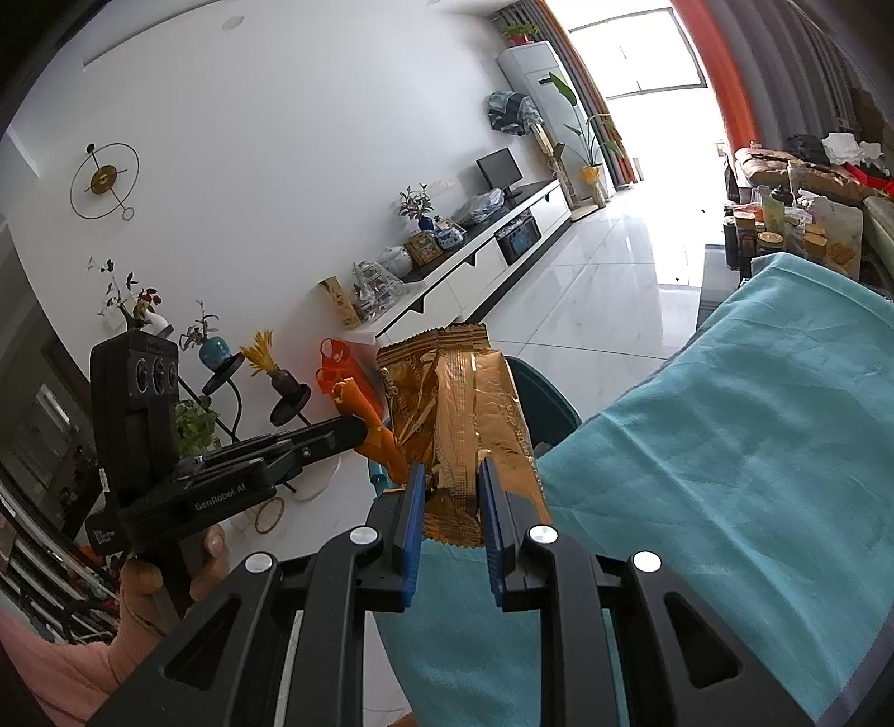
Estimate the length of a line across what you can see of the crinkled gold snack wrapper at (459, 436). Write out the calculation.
True size ≈ 5.3 cm
Endpoints: (402, 453), (523, 418)
Apparent size = √((523 - 402)² + (453 - 418)²) = 126 px
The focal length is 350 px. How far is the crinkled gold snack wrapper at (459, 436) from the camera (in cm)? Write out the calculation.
Depth = focal length · true size / apparent size = 350 · 5.3 / 126 = 14.7 cm
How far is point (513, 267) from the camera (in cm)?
197.0
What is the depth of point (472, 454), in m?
0.118
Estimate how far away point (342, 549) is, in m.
0.070
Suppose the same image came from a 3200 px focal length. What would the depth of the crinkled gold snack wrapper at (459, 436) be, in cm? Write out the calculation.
Depth = focal length · true size / apparent size = 3200 · 5.3 / 126 = 134.6 cm
